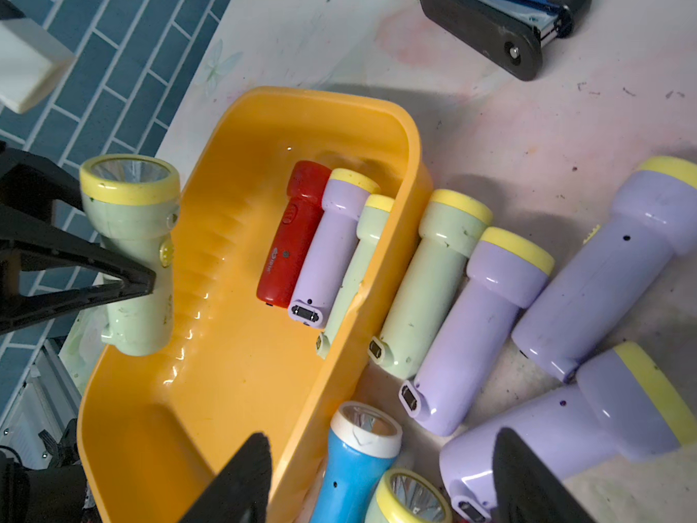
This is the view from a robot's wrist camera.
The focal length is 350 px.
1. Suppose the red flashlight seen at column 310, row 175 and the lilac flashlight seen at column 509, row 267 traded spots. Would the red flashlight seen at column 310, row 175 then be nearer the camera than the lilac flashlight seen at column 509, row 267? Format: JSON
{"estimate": "yes"}
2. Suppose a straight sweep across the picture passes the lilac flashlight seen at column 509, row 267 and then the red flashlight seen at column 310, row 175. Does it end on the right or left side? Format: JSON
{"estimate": "left"}
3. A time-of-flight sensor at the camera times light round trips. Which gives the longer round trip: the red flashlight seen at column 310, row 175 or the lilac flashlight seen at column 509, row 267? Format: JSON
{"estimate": "the red flashlight"}
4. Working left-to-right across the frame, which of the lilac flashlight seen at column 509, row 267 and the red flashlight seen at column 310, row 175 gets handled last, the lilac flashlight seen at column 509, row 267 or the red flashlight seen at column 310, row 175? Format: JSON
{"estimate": "the lilac flashlight"}
